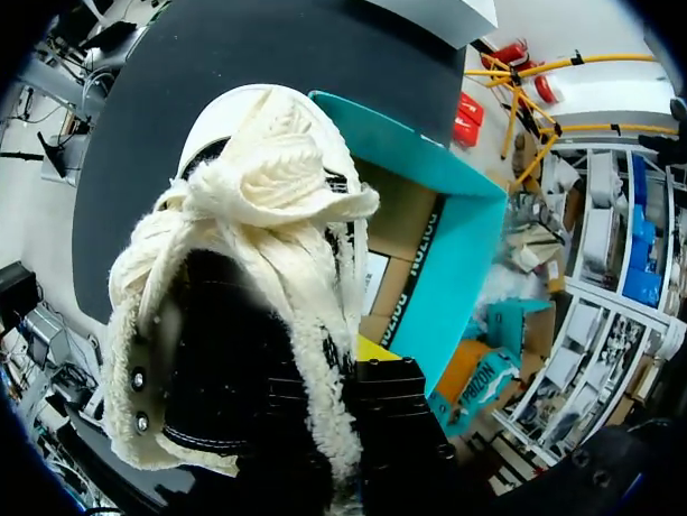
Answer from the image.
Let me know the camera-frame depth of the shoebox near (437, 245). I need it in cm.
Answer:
Depth: 37.6 cm.
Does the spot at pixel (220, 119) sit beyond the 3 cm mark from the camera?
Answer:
Yes
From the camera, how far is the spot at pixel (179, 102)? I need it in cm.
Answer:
Around 24.6 cm.
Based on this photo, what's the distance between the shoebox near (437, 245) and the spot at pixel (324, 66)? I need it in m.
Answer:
It's about 0.361 m.
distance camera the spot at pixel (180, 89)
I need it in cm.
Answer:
That's 23.9 cm.
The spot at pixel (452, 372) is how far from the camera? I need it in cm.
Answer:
About 115.1 cm from the camera.
